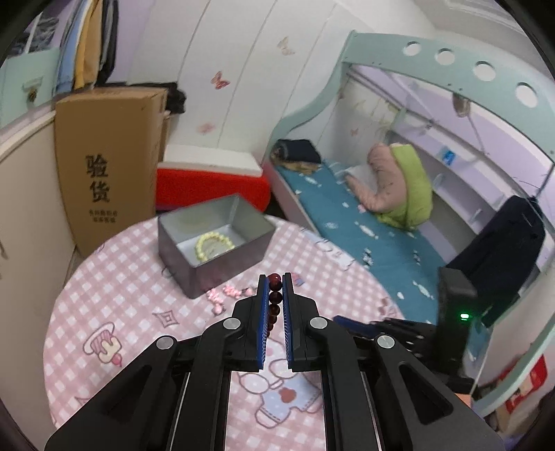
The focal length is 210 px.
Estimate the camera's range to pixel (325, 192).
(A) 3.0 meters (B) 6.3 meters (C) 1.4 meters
C
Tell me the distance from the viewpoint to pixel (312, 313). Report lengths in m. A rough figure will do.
0.1 meters
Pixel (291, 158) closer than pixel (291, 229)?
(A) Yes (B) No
B
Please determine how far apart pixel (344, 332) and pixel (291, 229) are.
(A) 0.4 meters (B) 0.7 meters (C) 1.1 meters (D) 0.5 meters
A
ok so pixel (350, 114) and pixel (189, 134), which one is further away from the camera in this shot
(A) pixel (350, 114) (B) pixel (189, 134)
A
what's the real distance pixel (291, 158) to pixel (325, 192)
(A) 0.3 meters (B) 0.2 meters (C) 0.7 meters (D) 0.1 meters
A
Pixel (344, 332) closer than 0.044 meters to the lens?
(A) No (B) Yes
A
